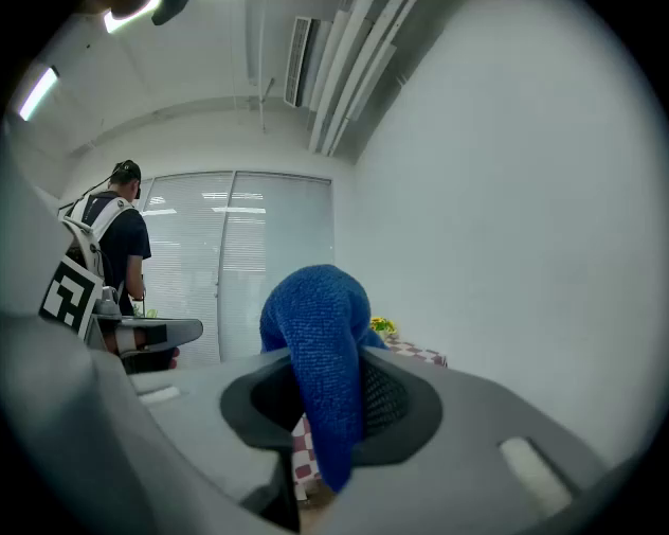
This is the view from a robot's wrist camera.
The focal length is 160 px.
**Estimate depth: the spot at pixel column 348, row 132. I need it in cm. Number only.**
179.2

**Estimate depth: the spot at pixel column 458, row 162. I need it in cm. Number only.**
56.7

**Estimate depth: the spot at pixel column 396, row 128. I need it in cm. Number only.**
97.4

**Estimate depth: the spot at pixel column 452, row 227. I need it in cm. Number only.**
65.3

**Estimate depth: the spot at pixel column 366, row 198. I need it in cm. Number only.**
146.2

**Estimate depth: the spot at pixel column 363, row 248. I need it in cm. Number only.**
149.5

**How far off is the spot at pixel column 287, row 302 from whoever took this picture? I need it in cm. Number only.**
8.1

